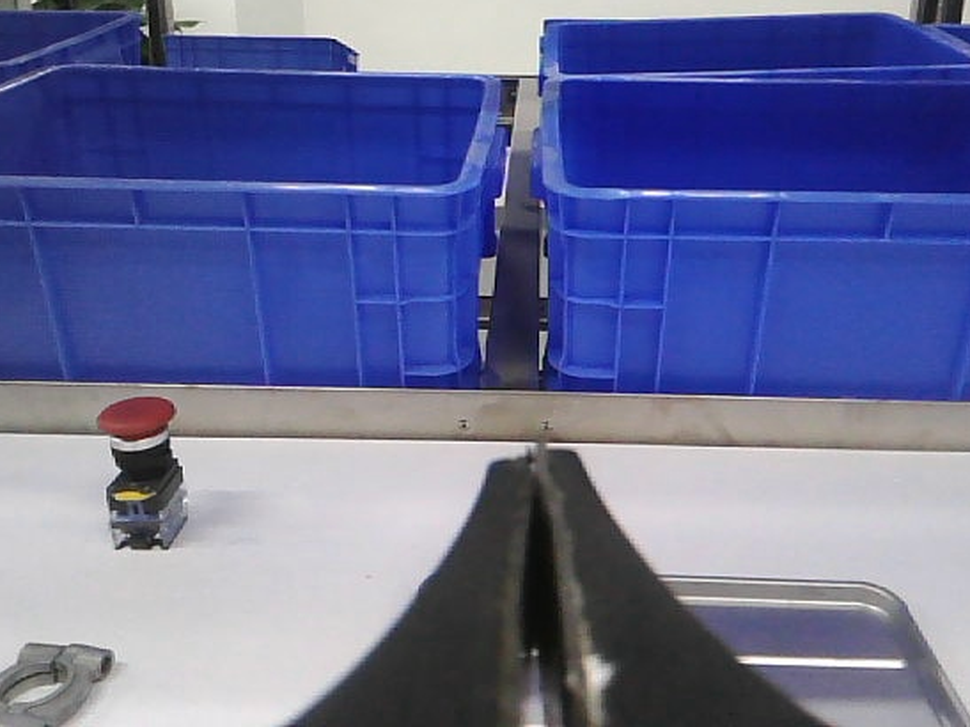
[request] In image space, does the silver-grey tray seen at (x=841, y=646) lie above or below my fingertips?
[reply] below
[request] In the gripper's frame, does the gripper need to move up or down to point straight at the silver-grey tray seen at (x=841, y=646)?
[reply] down
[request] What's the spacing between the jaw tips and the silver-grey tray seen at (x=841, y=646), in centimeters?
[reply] ~34.7 cm
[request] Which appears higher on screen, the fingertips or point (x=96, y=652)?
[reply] the fingertips
